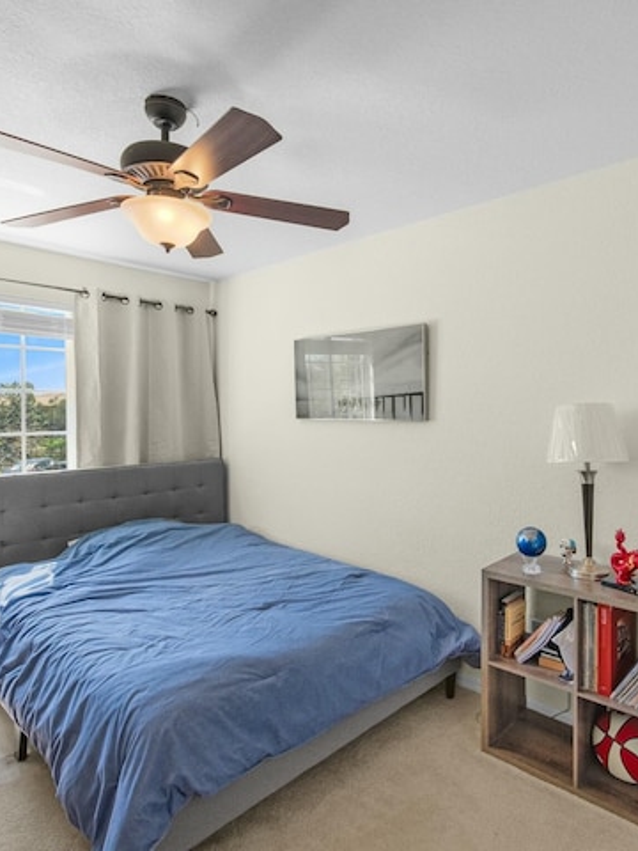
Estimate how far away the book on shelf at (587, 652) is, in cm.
210.0
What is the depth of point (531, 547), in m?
2.277
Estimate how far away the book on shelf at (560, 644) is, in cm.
220.5
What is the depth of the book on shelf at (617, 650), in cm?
206.1
